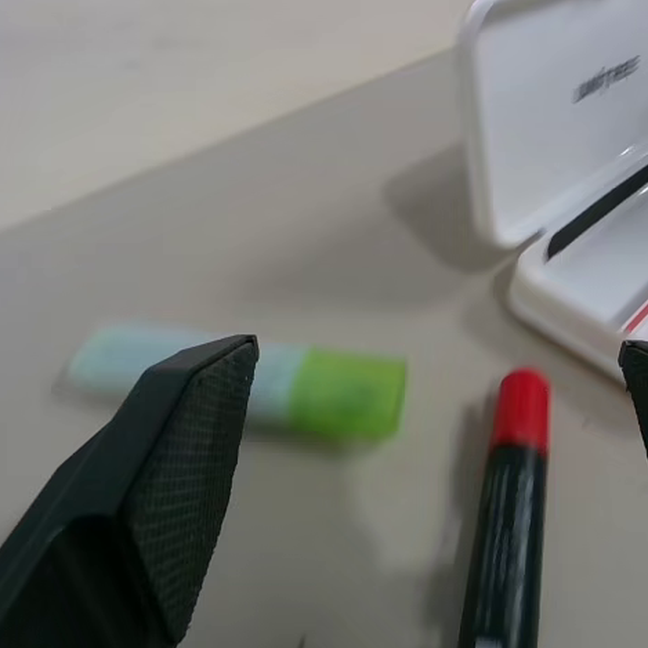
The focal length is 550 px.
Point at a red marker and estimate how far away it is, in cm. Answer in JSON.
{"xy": [502, 604], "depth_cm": 13.0}
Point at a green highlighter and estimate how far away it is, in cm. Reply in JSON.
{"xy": [319, 393], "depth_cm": 16.8}
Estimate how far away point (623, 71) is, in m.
0.227
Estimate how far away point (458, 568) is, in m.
0.148
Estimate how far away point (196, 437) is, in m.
0.074
